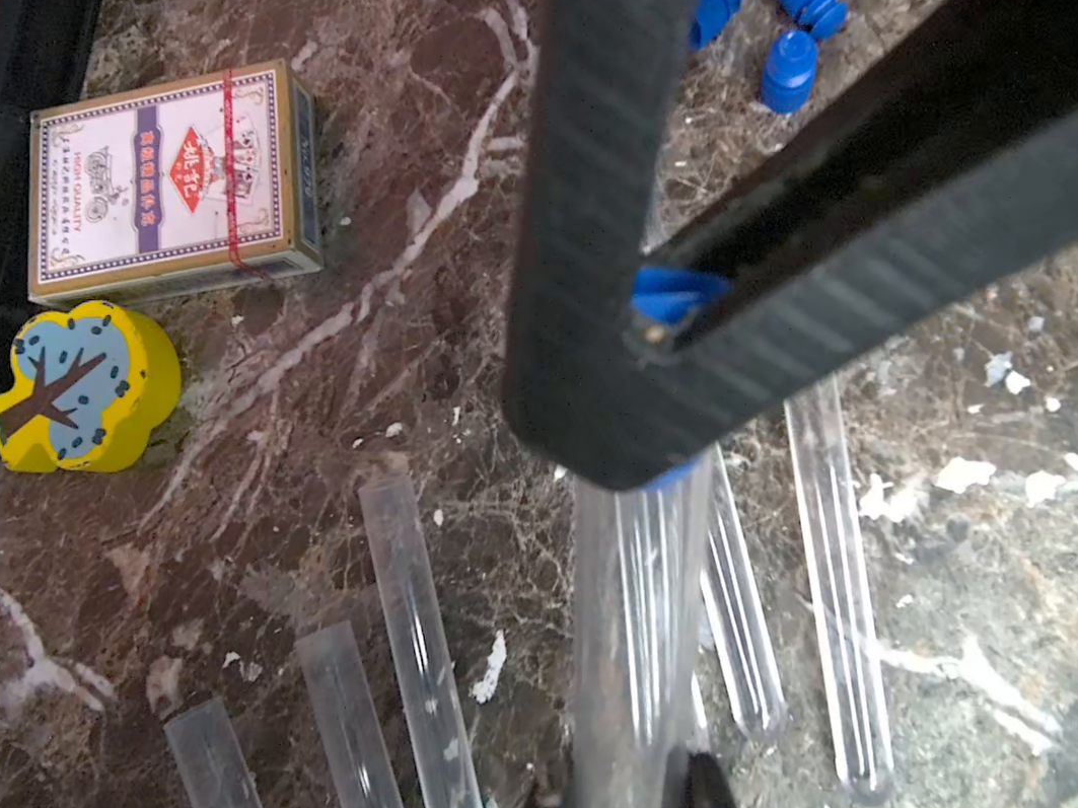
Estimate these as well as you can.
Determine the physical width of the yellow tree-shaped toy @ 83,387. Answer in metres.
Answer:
0.051 m
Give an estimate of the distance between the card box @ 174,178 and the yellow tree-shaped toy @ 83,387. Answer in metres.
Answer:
0.066 m
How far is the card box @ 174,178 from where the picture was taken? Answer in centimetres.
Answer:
21.1 cm
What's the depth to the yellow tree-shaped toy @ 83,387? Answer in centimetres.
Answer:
20.9 cm
